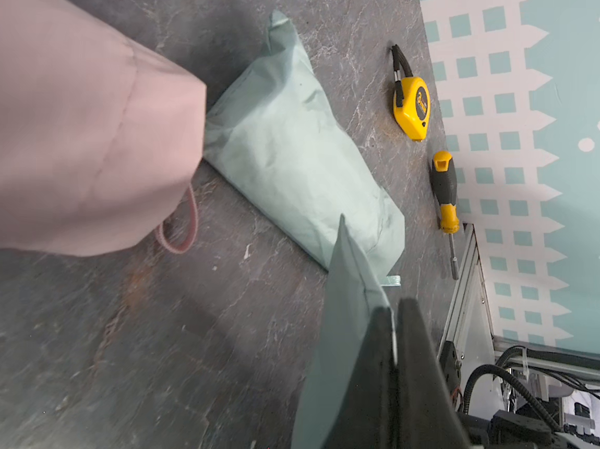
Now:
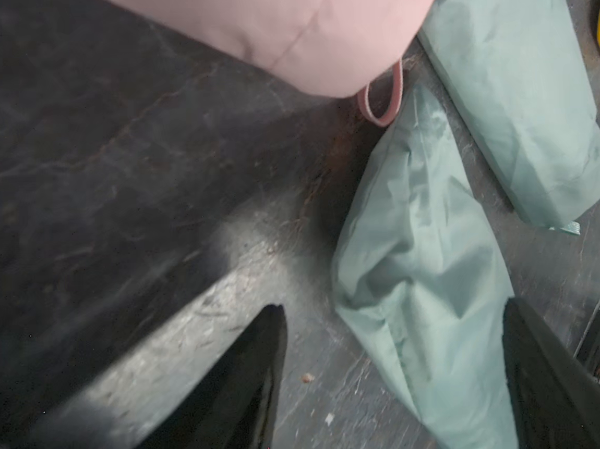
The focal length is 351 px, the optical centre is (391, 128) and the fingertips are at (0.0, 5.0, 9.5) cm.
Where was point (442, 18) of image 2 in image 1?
[226, 155]
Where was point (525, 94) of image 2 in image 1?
[311, 195]
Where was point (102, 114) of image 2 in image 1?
out of view
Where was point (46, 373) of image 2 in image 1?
out of view
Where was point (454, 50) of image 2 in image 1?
[244, 175]
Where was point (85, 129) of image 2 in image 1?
out of view
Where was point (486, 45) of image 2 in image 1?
[269, 168]
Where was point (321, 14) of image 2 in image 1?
[87, 202]
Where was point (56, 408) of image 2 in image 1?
out of view
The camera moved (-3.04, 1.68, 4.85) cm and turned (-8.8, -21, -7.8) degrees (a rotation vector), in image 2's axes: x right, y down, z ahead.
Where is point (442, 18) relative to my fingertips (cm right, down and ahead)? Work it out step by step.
Match in image 1: (226, 155)
Lens distortion: small
Corrected for the turn = (226, 155) rotated by (8.8, 21, 7.8) degrees = (367, 88)
Shift in x = 367 - 442 = -75 px
Pixels from centre = 367 - 391 = -24 px
Depth = (focal length * move right - pixels from centre * move ahead) / shift = (351 * (-3.04) - (-24) * 4.85) / (-75) = (-1067.04 - (-116.4)) / (-75) = -950.64 / (-75) = 12.7 cm
Right of the camera: about 1.8 cm
Down from the camera: about -3.7 cm
From the fingertips = (right, down, depth) - fingertips = (1.8, -3.7, 12.7) - (0.0, 5.0, 9.5) = (1.8, -8.7, 3.2) cm
Between the fingers? no
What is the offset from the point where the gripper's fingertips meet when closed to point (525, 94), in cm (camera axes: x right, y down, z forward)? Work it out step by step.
Match in image 1: (311, 195)
Lens distortion: small
Corrected for the turn = (311, 195) rotated by (8.8, 21, 7.8) degrees = (437, 137)
Shift in x = 437 - 525 = -88 px
Pixels from centre = 437 - 391 = 46 px
Depth = (focal length * move right - pixels from centre * move ahead) / shift = (351 * (-3.04) - 46 * 4.85) / (-88) = (-1067.04 - 223.1) / (-88) = -1290.14 / (-88) = 14.7 cm
Right of the camera = (x - centre x) * depth / focal length = (525 - 391) * 14.7 / 351 = 5.6 cm
Down from the camera = (y - centre y) * depth / focal length = (94 - 128) * 14.7 / 351 = -1.4 cm
From the fingertips = (right, down, depth) - fingertips = (5.6, -1.4, 14.7) - (0.0, 5.0, 9.5) = (5.6, -6.4, 5.2) cm
Between the fingers? no
